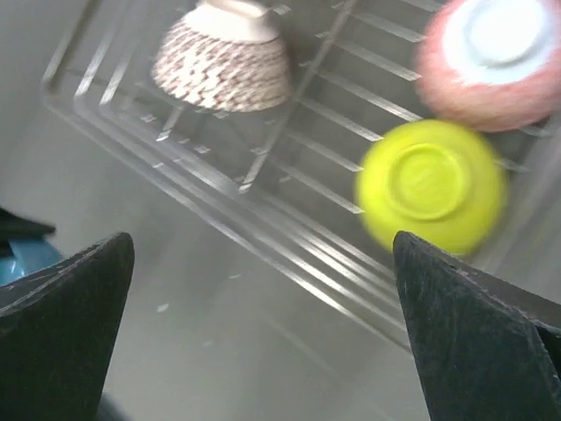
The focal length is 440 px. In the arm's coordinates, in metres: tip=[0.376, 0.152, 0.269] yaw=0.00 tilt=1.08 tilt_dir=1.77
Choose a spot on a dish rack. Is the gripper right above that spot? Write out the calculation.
Dish rack: pixel (267, 174)
Where the gripper would land: (361, 252)
Gap right in the picture ≈ -0.089 m
Gap up in the picture ≈ 0.075 m
Picture right, in the arm's axes = (cos(yaw), sin(yaw)) = (cos(0.00), sin(0.00)) = (1.000, 0.000)
Picture up, in the arm's axes = (-sin(yaw), cos(yaw)) = (0.000, 1.000)
Move = gap right × picture right + gap up × picture up = -0.089 × (1.000, 0.000) + 0.075 × (0.000, 1.000) = (-0.089, 0.075) m
New position = tip + move = (0.376, 0.152) + (-0.089, 0.075) = (0.287, 0.227) m
Length of the move = √((-0.089)² + 0.075²) = 0.116 m
Lined up (within 0.02 m)? 0.116 ≥ 0.02, so no
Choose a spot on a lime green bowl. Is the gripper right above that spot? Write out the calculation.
Lime green bowl: pixel (432, 182)
Where the gripper would land: (361, 252)
Gap right in the picture ≈ 0.060 m
Gap up in the picture ≈ 0.046 m
Picture right, in the arm's axes = (cos(yaw), sin(yaw)) = (cos(0.00), sin(0.00)) = (1.000, 0.000)
Picture up, in the arm's axes = (-sin(yaw), cos(yaw)) = (0.000, 1.000)
Move = gap right × picture right + gap up × picture up = 0.060 × (1.000, 0.000) + 0.046 × (0.000, 1.000) = (0.060, 0.046) m
New position = tip + move = (0.376, 0.152) + (0.060, 0.046) = (0.436, 0.198) m
Length of the move = √(0.060² + 0.046²) = 0.076 m
Lined up (within 0.02 m)? 0.076 ≥ 0.02, so no
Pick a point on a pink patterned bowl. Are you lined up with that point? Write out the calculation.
Pink patterned bowl: pixel (498, 57)
Where the gripper would land: (361, 252)
Gap right in the picture ≈ 0.107 m
Gap up in the picture ≈ 0.128 m
Picture right, in the arm's axes = (cos(yaw), sin(yaw)) = (cos(0.00), sin(0.00)) = (1.000, 0.000)
Picture up, in the arm's axes = (-sin(yaw), cos(yaw)) = (0.000, 1.000)
Move = gap right × picture right + gap up × picture up = 0.107 × (1.000, 0.000) + 0.128 × (0.000, 1.000) = (0.107, 0.128) m
New position = tip + move = (0.376, 0.152) + (0.107, 0.128) = (0.483, 0.280) m
Length of the move = √(0.107² + 0.128²) = 0.167 m
Lined up (within 0.02 m)? 0.167 ≥ 0.02, so no
